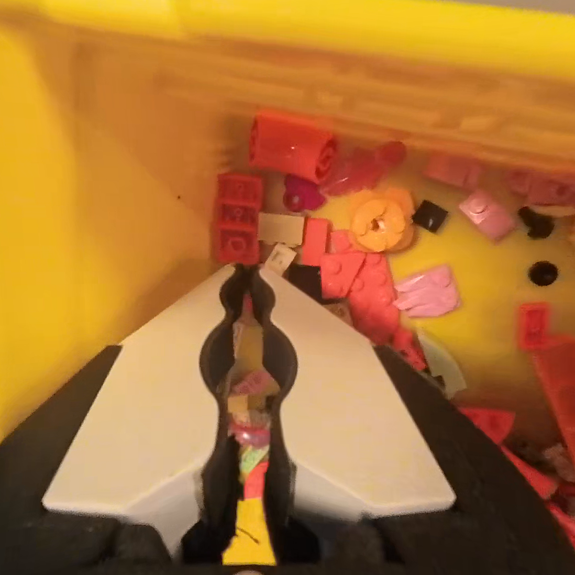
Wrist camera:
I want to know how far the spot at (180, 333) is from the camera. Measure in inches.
3.8 inches

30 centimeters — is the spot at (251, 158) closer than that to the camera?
Yes

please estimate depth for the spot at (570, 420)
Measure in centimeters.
15.0 centimeters

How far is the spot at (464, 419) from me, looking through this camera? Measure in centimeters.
8.1 centimeters

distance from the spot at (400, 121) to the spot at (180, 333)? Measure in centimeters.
6.6 centimeters

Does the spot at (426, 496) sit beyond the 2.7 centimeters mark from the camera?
Yes

